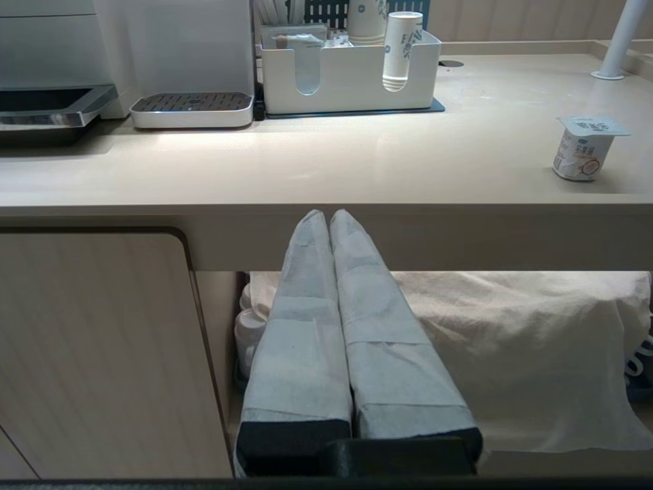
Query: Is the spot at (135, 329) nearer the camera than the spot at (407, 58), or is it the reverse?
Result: the spot at (135, 329)
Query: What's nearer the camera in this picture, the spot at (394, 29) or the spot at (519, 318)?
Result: the spot at (394, 29)
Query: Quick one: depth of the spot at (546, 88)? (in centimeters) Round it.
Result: 87 centimeters
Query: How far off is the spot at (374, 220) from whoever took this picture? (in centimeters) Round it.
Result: 51 centimeters
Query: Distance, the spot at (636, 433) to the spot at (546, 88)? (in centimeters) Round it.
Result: 64 centimeters
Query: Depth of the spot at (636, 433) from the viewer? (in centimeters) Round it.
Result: 83 centimeters
